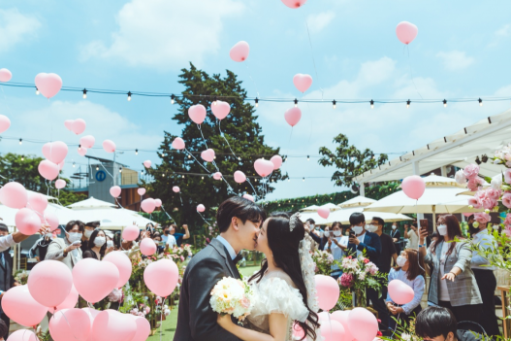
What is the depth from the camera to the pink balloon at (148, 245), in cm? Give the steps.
Edges: (148, 237), (148, 256)
Physical size parallel to the image plane: about 27.2 cm
Size in pixels = 256 - 237 = 19 px
Focal length: about 400 px
Distance from the camera = focal length * physical size / size in pixels = 400 * 27.2 / 19 = 572.6 cm
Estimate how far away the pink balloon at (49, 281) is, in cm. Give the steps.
Edges: (49, 260), (49, 307)
Physical size parallel to the image plane: about 25.9 cm
Size in pixels = 307 - 260 = 47 px
Distance from the camera = focal length * physical size / size in pixels = 400 * 25.9 / 47 = 220.4 cm
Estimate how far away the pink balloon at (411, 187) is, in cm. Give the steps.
Edges: (413, 175), (413, 199)
Physical size parallel to the image plane: about 28.1 cm
Size in pixels = 199 - 175 = 24 px
Distance from the camera = focal length * physical size / size in pixels = 400 * 28.1 / 24 = 468.3 cm
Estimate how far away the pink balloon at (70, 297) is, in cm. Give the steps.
Edges: (74, 286), (56, 310)
Physical size parallel to the image plane: about 19.8 cm
Size in pixels = sqrt((74 - 56)^2 + (310 - 286)^2) = 30 px
Distance from the camera = focal length * physical size / size in pixels = 400 * 19.8 / 30 = 264.0 cm
